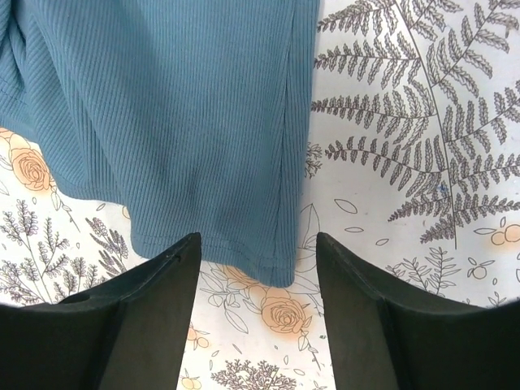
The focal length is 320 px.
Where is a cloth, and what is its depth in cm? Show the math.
Pixel: (163, 109)
Edges: (37, 143), (305, 143)
Size in pixels = 305 − 37 = 268 px
Physical size ≈ 12.8 cm
Distance from the camera = focal length × physical size / size in pixels = 320 × 12.8 / 268 = 15.3 cm
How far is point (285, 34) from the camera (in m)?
0.132
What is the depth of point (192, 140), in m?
0.152
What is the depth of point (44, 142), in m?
0.152
